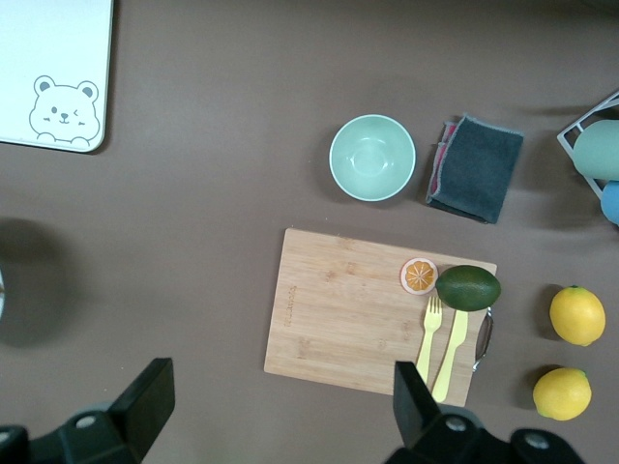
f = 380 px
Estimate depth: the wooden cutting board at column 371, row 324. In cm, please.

I'd estimate 58.5 cm.

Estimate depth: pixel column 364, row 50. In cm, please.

I'd estimate 55.7 cm.

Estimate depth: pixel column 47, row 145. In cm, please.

I'd estimate 59.5 cm.

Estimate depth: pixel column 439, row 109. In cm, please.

I'd estimate 56.0 cm.

